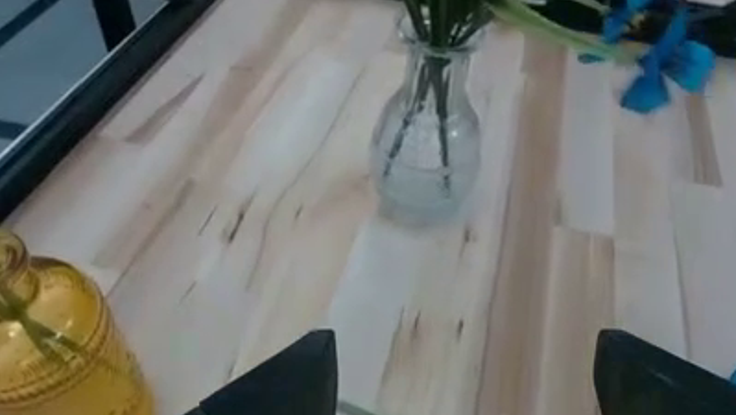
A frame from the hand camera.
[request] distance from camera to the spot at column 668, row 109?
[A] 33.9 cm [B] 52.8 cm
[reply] [B]
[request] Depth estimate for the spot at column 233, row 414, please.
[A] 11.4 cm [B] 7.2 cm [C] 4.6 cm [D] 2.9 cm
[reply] [B]
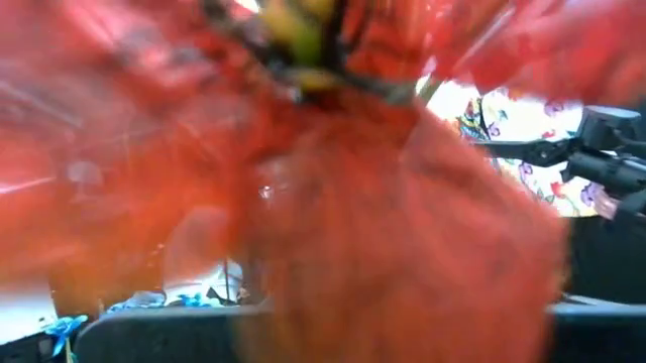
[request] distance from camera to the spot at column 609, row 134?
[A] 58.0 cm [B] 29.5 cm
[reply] [A]
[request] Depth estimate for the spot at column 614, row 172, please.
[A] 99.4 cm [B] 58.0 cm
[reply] [B]
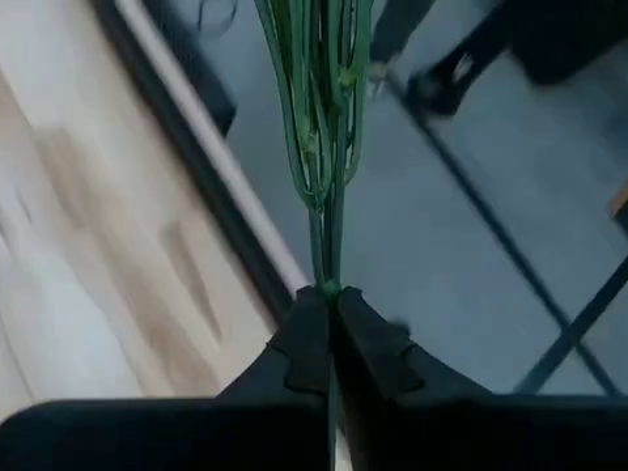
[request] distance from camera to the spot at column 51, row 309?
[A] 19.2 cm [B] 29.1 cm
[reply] [B]
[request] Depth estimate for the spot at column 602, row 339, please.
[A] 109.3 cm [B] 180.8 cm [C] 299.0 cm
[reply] [B]
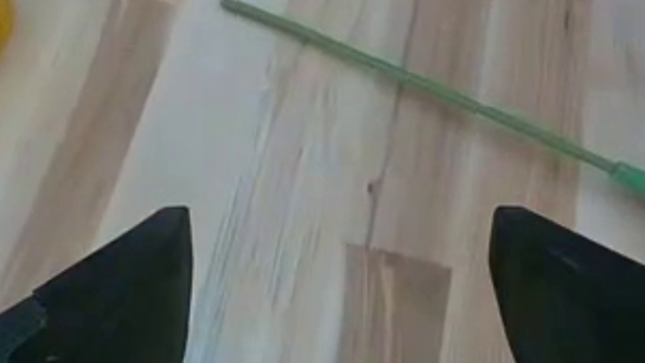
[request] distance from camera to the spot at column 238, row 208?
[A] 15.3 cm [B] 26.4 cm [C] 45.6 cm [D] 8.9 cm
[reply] [B]
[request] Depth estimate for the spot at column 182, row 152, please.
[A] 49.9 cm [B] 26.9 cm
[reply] [B]
